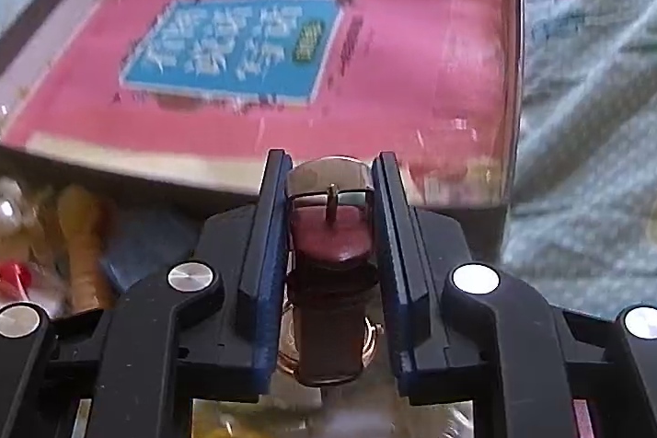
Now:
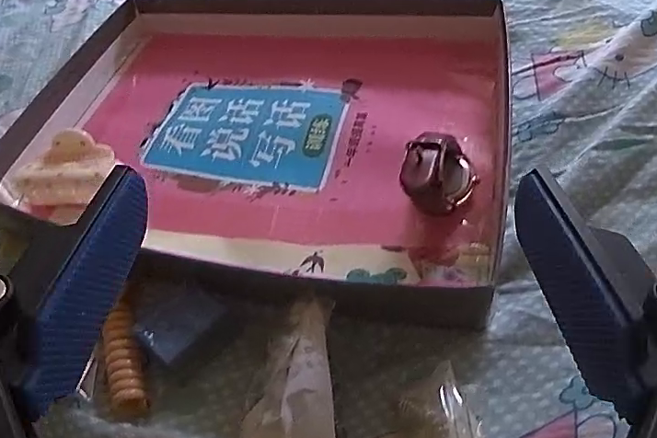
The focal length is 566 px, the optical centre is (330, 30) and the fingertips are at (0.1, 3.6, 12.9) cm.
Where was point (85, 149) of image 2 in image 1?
[64, 73]
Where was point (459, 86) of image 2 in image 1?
out of view
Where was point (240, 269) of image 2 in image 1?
[220, 191]
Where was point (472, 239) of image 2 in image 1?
[482, 152]
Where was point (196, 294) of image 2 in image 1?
[166, 221]
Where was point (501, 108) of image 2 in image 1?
[513, 8]
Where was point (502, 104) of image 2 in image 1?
[514, 4]
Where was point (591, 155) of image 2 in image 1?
[616, 57]
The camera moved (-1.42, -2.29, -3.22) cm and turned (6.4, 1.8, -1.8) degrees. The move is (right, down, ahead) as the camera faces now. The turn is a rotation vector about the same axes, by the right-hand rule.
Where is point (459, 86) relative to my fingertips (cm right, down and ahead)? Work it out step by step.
Same point in image 1: out of view, so can't triangulate
Depth ~ 36.1 cm
Right of the camera ~ 8.4 cm
Down from the camera ~ 3.7 cm
Offset = (right, down, depth) - fingertips = (8.4, 3.7, 36.1) - (0.1, 3.6, 12.9) = (8.3, 0.1, 23.2) cm
Between the fingers? no
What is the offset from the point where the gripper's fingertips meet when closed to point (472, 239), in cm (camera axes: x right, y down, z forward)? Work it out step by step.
Same point in image 1: (482, 152)
Lens distortion: too large to triangulate
Depth ~ 26.3 cm
Right of the camera ~ 7.1 cm
Down from the camera ~ 10.4 cm
Offset = (right, down, depth) - fingertips = (7.1, 10.4, 26.3) - (0.1, 3.6, 12.9) = (7.0, 6.8, 13.4) cm
Between the fingers? no
